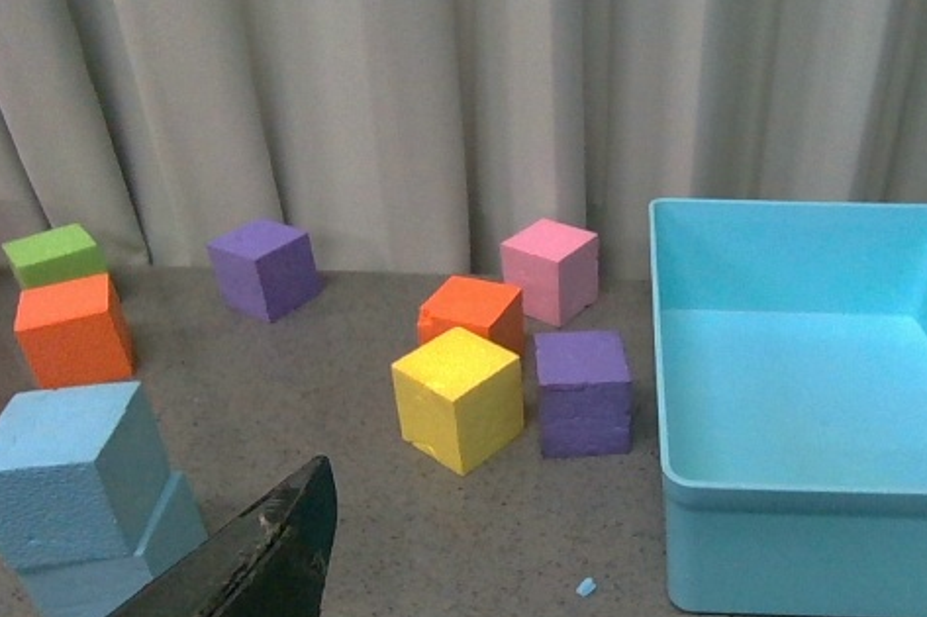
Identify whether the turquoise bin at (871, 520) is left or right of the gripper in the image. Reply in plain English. Relative to my fingers, the turquoise bin at (871, 520) is on my right.
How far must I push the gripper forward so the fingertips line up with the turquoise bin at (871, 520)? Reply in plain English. The forward distance from the fingertips along the approach axis to the turquoise bin at (871, 520) is 18.1 cm.
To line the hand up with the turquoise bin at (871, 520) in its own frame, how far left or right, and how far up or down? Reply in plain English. The alignment correction needed for the turquoise bin at (871, 520) in gripper coordinates is 12.5 cm to the right and 19.2 cm down.
